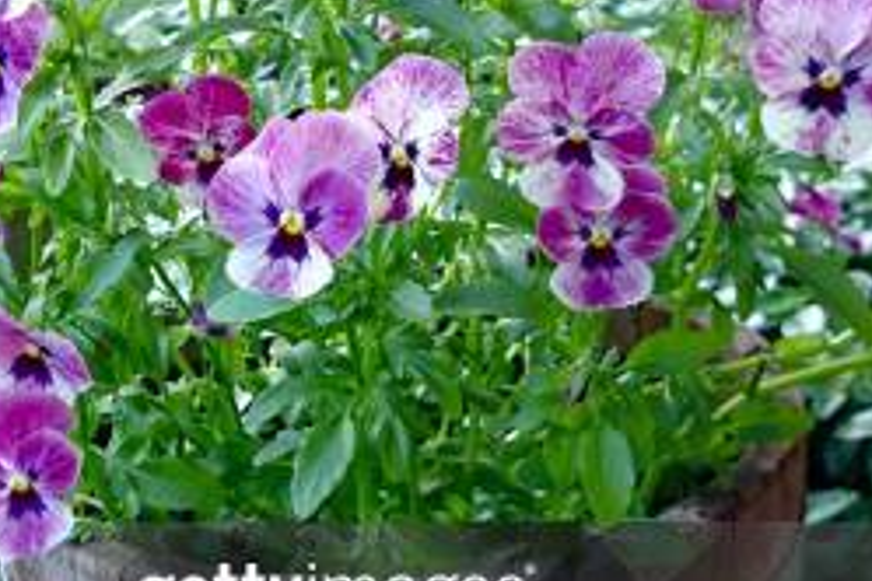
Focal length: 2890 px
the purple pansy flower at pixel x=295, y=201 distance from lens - 89 cm.
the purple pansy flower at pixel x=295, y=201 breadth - 6 cm.
